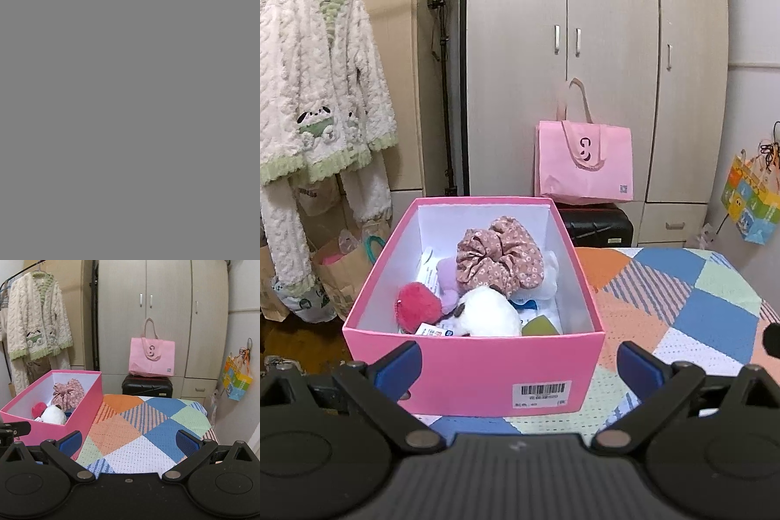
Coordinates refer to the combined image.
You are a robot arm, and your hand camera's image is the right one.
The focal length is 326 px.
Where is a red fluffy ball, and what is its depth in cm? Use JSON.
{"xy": [419, 305], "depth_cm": 36.9}
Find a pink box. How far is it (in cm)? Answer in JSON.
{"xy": [469, 370], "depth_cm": 24.3}
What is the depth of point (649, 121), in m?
1.045
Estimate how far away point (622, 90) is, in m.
0.976
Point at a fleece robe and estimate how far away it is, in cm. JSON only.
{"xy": [312, 113], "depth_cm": 63.9}
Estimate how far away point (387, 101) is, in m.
0.907
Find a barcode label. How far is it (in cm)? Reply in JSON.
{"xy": [543, 389], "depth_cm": 26.1}
